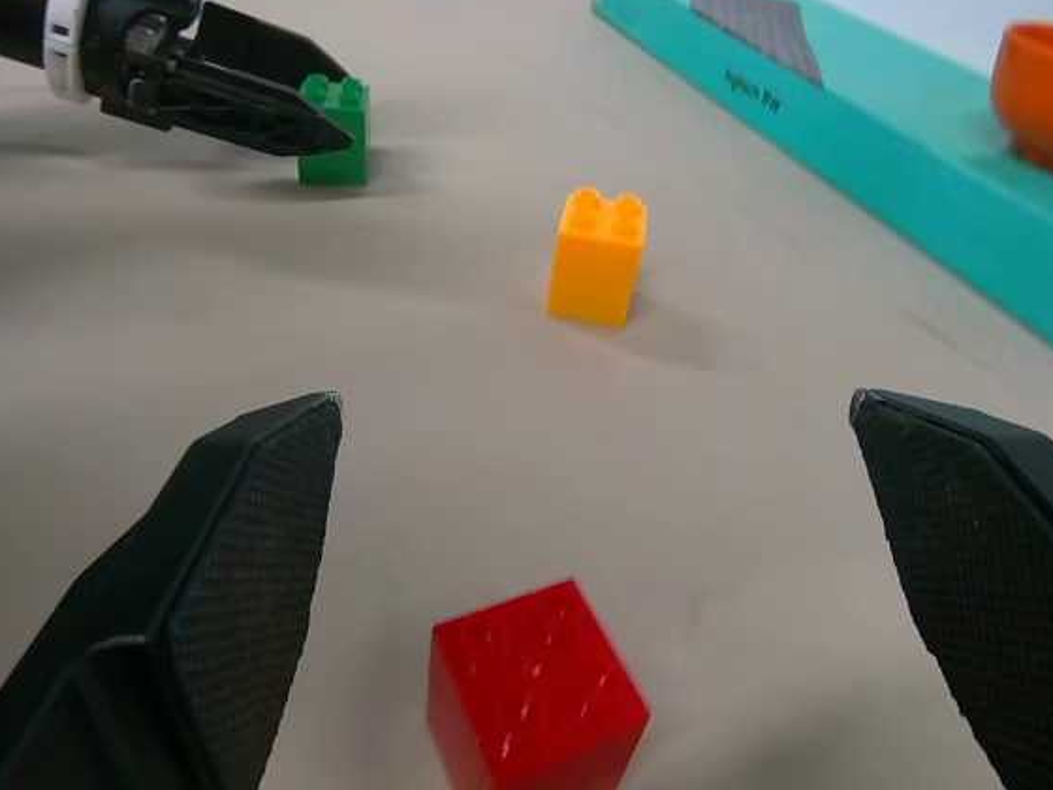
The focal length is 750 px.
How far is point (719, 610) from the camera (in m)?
0.180
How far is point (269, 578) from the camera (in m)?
0.075
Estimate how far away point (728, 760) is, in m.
0.151
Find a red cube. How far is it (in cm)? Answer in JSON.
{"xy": [536, 710], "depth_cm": 12.7}
